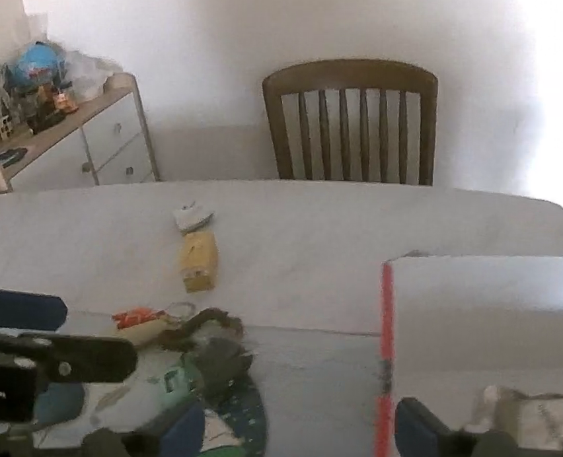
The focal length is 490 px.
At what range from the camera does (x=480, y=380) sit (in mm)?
358

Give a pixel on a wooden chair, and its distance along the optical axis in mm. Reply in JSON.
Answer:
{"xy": [349, 123], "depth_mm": 1316}

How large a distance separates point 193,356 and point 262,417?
0.08 metres

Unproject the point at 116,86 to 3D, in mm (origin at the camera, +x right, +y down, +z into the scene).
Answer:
(-488, -432, 1368)

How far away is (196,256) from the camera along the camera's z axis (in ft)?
1.70

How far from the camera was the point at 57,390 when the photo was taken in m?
0.41

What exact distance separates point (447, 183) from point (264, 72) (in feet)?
1.97

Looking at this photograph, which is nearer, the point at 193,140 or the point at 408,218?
the point at 408,218

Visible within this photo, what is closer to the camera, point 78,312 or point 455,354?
point 455,354

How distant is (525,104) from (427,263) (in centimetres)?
107.6

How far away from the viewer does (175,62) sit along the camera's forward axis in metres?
1.34

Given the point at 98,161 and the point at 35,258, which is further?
the point at 98,161

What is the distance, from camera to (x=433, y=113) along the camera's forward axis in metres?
1.17

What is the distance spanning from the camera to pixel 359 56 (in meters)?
1.23

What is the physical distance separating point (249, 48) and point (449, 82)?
1.760 ft

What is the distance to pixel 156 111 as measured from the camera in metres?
1.44

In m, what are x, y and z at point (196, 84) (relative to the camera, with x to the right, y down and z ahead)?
(-0.245, -0.418, 1.369)

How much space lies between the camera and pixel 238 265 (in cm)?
54.9
